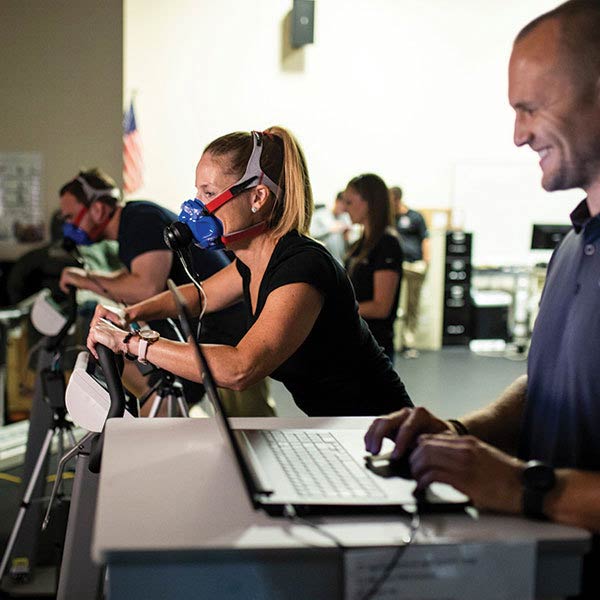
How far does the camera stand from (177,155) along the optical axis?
31.2 ft

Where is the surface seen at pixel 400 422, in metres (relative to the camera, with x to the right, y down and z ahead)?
(0.15, 0.18, 1.27)

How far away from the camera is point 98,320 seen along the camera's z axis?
76.8 inches

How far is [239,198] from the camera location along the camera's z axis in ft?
6.91

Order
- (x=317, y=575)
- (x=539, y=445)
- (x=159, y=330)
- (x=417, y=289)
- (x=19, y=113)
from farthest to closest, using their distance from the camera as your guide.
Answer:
(x=417, y=289), (x=19, y=113), (x=159, y=330), (x=539, y=445), (x=317, y=575)

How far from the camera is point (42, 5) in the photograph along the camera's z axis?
593 centimetres

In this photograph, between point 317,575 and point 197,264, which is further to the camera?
point 197,264

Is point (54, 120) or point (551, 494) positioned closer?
point (551, 494)

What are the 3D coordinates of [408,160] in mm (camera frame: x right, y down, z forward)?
(1376, -1769, 10859)

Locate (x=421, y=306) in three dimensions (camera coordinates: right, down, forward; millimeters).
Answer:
(1348, 72, 9500)

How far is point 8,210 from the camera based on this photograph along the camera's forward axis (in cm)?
616

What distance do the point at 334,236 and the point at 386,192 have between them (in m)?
5.08

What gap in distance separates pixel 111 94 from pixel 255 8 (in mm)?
4452

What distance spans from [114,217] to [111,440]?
2.75 meters

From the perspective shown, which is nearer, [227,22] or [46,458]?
[46,458]

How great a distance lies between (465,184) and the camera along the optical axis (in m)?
10.9

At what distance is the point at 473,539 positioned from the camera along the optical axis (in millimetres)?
952

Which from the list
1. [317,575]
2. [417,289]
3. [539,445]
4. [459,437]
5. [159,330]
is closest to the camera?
[317,575]

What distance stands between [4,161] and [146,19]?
3.93 meters

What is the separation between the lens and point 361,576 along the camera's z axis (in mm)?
922

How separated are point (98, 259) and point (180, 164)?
4.78 m

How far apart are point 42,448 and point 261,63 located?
24.8 feet

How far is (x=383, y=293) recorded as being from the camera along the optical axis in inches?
154
